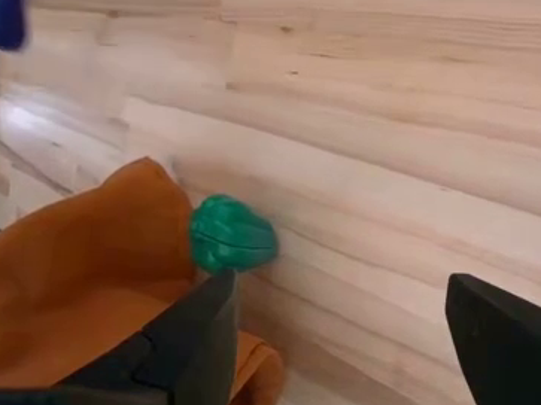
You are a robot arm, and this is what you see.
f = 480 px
Q1. How far from point x=228, y=116 is the orange cloth at x=45, y=294?
A1. about 17.1 cm

Q2. From where this photo was taken, how far away is the orange cloth at x=45, y=294?
A2. about 26.0 cm

Q3. From where the camera sits, does point x=228, y=116 lie nearer than point x=105, y=234? Return a boolean.
A3. false

Q4. In this picture, how far from the camera is point x=221, y=69?
A4. about 36.0 cm

Q5. Please report the distance between the lens and point x=359, y=85.
A5. about 28.2 cm

Q6. Tell me how far into the scene point x=45, y=110 sits, measured from the camera.
A6. about 54.8 cm

